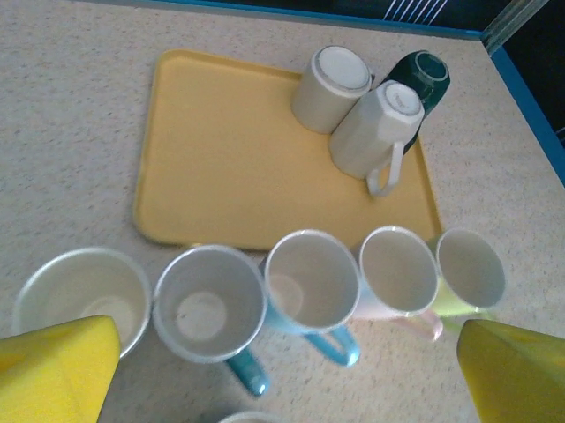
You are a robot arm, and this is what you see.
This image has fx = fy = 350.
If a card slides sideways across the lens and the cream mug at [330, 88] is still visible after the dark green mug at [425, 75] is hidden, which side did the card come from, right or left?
right
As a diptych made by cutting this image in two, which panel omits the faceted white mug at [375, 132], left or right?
left
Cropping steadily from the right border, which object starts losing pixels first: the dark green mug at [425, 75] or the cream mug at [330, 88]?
the dark green mug
